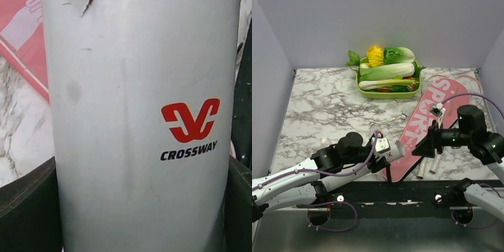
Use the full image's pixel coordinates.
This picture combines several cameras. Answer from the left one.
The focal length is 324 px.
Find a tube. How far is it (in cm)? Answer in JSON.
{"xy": [141, 125], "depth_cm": 8.7}
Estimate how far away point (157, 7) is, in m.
0.079
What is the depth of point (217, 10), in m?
0.087
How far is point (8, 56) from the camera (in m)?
0.334
